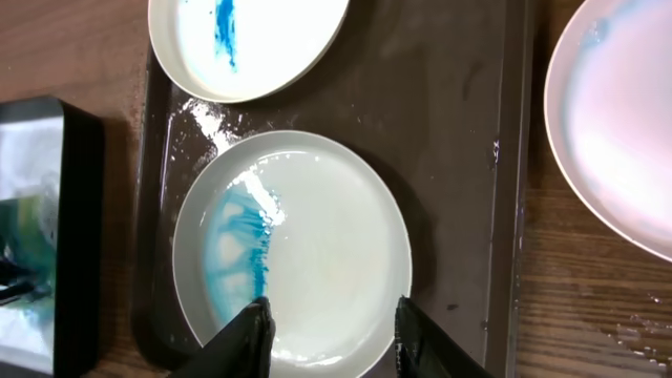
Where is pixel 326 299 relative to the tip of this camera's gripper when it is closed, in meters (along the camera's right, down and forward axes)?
(-0.005, 0.045, 0.149)

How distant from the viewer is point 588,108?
7.85 inches

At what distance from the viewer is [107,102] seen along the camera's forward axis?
334mm

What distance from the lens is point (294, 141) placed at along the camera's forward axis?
254mm

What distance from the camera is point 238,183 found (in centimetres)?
27.1

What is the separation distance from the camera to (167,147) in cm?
30.4

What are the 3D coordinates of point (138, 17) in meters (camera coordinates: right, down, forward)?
(-0.190, -0.166, 0.329)

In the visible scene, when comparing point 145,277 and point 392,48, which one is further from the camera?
point 145,277

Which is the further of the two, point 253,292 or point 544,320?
point 253,292

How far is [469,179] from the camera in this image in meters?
0.220

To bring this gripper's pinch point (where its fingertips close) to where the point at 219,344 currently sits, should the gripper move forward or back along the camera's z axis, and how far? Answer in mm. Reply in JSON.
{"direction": "back", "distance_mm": 29}

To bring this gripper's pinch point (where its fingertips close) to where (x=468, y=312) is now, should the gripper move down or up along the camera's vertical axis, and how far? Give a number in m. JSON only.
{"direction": "down", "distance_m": 0.044}

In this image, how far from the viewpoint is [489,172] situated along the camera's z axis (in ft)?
0.710

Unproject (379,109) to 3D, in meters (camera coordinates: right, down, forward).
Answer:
(0.033, -0.055, 0.243)

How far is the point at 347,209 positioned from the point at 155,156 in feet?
0.604

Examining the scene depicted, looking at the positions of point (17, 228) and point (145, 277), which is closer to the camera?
point (145, 277)

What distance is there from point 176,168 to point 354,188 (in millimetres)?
164

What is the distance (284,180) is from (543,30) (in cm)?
20.0

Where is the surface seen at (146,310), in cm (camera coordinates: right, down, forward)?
(-16.5, 10.8, 29.8)

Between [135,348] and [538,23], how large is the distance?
39.1 cm

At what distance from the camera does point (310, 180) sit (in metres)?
0.253

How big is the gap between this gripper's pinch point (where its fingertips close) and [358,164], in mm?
150

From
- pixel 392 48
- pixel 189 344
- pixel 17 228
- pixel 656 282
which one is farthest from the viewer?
pixel 17 228

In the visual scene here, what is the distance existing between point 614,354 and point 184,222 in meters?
0.299

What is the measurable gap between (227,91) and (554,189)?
0.813 ft

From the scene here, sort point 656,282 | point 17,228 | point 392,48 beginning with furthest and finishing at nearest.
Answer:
point 17,228 > point 392,48 > point 656,282

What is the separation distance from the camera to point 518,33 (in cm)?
21.7
